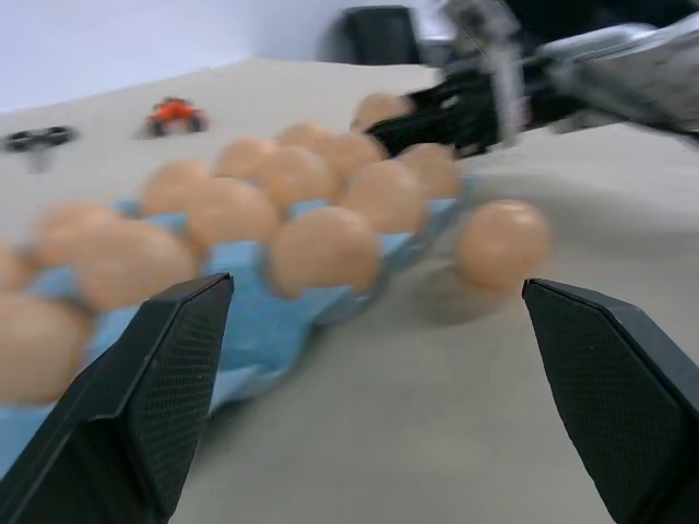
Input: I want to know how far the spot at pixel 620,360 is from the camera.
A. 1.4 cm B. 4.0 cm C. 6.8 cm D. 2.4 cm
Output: C
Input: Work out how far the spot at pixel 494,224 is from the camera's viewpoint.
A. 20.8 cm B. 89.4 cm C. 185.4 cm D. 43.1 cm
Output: A
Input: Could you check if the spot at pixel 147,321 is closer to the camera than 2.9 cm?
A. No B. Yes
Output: A
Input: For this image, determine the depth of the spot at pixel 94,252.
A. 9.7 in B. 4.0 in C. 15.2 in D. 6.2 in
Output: D
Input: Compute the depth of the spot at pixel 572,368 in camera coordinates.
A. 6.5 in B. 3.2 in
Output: B
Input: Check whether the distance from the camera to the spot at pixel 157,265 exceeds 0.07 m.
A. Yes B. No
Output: A
